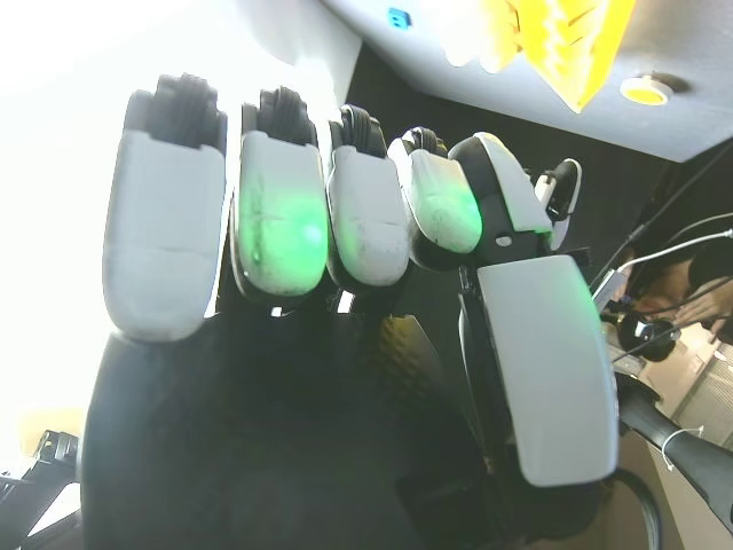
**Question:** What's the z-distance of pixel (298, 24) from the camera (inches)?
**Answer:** 20.4in.

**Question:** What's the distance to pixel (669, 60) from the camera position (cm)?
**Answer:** 37.5cm.

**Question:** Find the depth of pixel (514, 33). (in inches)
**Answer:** 14.6in.

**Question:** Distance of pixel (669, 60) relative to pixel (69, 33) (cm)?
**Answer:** 61.3cm.

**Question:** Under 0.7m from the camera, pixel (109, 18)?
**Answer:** Yes.

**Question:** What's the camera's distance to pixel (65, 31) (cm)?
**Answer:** 31.1cm.

